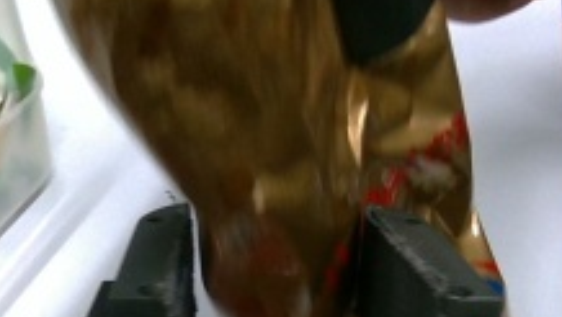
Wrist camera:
Of the surface at <6, 269> and the surface at <42, 65>, which is a longer way from the camera? Answer in a sentence.
=> My answer is the surface at <42, 65>.
From the camera, how far is the surface at <122, 238> in centimetres? Round it. Tell me briefly.
=> Maybe 23 centimetres.
camera to the surface at <14, 42> distance pls
Use centimetres. Round it. Answer in a sentence.
=> The camera is 22 centimetres from the surface at <14, 42>.
